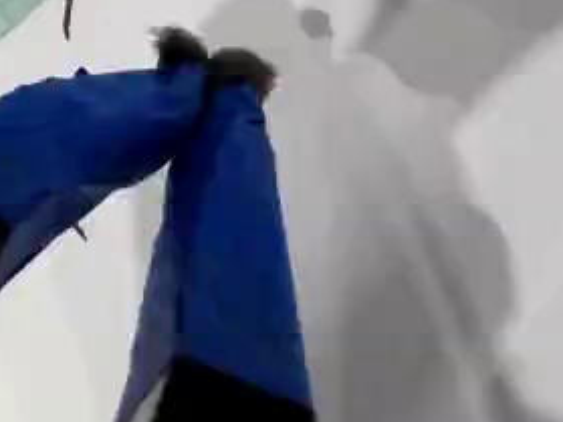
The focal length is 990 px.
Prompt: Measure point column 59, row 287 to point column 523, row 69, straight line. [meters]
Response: 0.110 meters

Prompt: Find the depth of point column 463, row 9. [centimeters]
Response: 16.7 centimeters

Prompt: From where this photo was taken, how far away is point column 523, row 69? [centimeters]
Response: 16.4 centimeters

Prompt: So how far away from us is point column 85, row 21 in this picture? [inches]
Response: 7.9 inches

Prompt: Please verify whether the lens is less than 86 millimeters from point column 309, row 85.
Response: no

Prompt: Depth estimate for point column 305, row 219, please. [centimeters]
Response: 18.7 centimeters

